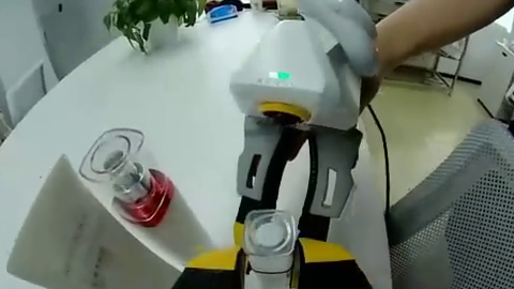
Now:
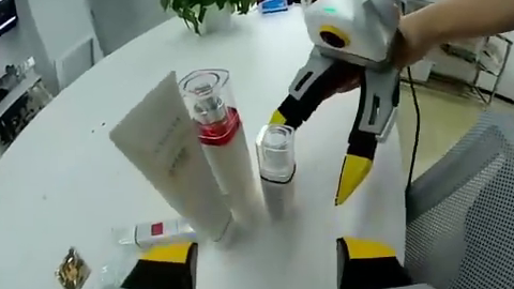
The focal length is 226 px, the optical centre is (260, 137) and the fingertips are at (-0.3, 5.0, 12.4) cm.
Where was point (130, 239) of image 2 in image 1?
out of view
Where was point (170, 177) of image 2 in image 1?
out of view
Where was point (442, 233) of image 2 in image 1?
[431, 259]
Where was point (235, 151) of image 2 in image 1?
[177, 224]
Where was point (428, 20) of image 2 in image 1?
[393, 37]
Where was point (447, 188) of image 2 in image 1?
[435, 213]
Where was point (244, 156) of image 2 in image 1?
[192, 226]
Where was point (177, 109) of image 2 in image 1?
[82, 206]
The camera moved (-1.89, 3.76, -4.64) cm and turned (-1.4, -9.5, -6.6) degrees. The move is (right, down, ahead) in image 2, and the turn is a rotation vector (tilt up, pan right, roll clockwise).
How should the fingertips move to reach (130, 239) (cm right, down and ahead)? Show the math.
Same point in image 1: out of view, so can't triangulate
Estimated depth ≈ 21.6 cm
Right of the camera ≈ -15.4 cm
Down from the camera ≈ 12.0 cm
From the fingertips = (right, down, depth) - fingertips = (-15.4, 12.0, 21.6) - (-0.3, 5.0, 12.4) = (-15.1, 7.0, 9.2) cm
Between the fingers? no
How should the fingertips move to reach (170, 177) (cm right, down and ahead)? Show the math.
Same point in image 1: out of view, so can't triangulate
Estimated depth ≈ 13.1 cm
Right of the camera ≈ -5.6 cm
Down from the camera ≈ 2.4 cm
From the fingertips = (right, down, depth) - fingertips = (-5.6, 2.4, 13.1) - (-0.3, 5.0, 12.4) = (-5.3, -2.6, 0.7) cm
Between the fingers? no
